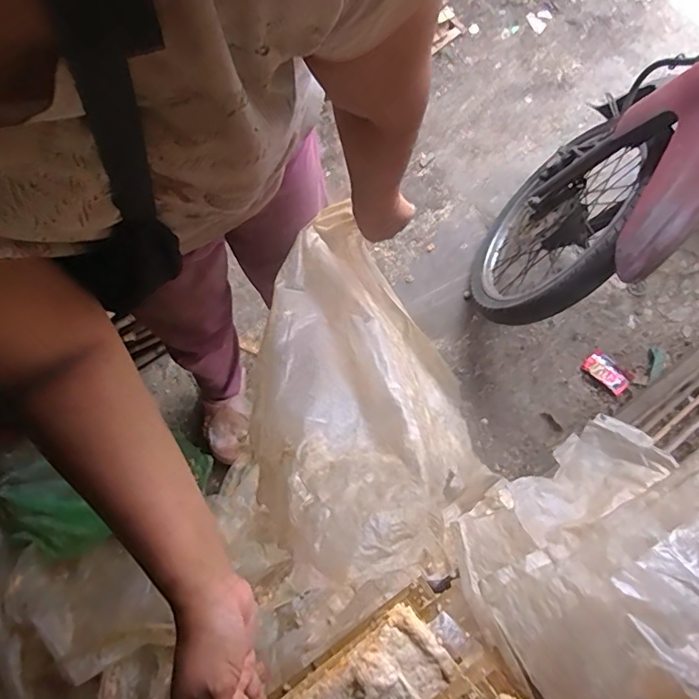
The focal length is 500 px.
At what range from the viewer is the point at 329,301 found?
27.79 inches

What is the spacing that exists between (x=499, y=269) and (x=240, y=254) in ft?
2.586

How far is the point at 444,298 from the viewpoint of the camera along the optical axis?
140.3 cm

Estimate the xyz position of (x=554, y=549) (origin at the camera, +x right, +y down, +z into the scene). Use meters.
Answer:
(0.143, 0.139, 0.348)

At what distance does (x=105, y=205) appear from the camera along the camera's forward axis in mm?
315

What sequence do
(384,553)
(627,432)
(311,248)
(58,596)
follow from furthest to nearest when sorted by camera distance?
(58,596) > (311,248) > (627,432) > (384,553)

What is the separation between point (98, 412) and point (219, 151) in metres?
0.215

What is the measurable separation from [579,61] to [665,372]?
1150mm

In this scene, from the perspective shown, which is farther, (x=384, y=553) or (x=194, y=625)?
(x=384, y=553)

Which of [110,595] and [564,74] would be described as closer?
[110,595]

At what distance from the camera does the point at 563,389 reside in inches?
52.06

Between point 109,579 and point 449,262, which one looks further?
point 449,262

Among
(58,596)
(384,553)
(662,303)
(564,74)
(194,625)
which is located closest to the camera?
(194,625)

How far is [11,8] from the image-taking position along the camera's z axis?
0.178m

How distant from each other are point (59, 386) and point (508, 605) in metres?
0.346

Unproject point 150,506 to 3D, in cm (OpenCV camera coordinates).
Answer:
(-14.9, 11.8, 37.5)

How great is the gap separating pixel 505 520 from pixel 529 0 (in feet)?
6.859

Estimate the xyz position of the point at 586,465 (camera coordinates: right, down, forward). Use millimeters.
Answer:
(260, 127, 548)

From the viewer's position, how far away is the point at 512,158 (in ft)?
5.240

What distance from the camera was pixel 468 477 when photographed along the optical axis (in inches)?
21.82

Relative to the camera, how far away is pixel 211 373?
3.636ft

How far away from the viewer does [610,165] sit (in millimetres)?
1104

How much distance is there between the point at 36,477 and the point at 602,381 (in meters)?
1.410
